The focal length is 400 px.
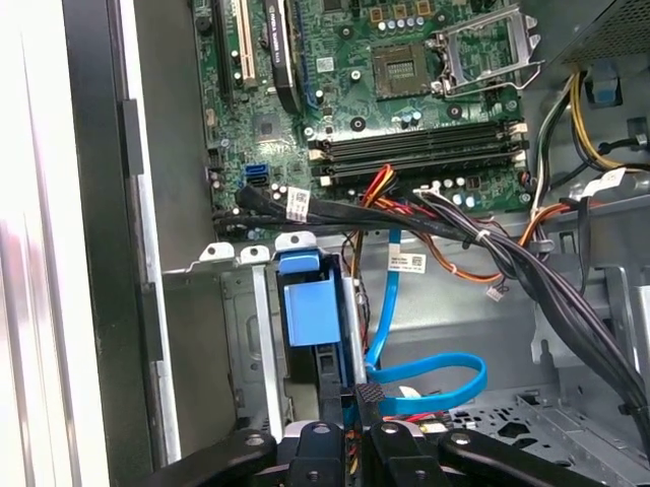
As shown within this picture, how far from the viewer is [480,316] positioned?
0.320m

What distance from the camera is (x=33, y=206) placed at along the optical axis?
345mm

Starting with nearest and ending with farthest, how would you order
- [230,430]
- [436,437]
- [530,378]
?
[436,437] → [230,430] → [530,378]

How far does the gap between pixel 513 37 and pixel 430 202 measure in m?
0.144

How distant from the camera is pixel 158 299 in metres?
0.164

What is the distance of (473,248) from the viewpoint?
1.045 ft

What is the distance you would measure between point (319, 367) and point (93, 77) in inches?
5.97

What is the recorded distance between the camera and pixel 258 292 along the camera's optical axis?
0.575 ft

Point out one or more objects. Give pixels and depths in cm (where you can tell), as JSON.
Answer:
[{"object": "table", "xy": [41, 254], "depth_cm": 34.4}, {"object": "blue wire", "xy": [435, 403]}, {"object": "disk", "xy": [310, 309], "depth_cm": 17.1}]

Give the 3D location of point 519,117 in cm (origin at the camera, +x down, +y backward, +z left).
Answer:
(-10.0, -30.6, -15.0)

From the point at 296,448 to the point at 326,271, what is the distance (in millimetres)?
87

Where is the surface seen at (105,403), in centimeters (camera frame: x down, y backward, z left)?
(6.1, -15.6, 8.5)

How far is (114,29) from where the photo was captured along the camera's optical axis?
0.540 feet

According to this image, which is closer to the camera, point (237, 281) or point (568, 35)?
point (568, 35)

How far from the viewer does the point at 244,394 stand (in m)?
0.324

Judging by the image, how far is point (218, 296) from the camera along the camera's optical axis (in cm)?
31.8

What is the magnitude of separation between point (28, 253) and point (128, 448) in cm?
27.0

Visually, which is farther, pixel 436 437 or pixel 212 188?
pixel 212 188
